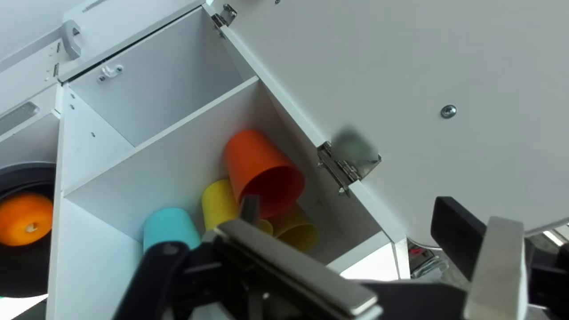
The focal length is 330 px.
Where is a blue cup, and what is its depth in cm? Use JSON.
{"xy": [171, 226], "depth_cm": 38.3}
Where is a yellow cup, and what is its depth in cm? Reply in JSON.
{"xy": [218, 204], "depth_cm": 38.2}
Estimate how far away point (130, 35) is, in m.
0.50
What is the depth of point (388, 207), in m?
0.22
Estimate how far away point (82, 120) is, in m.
0.47
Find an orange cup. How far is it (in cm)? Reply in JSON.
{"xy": [259, 164], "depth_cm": 33.3}
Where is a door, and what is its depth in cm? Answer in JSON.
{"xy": [445, 58], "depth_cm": 23.0}
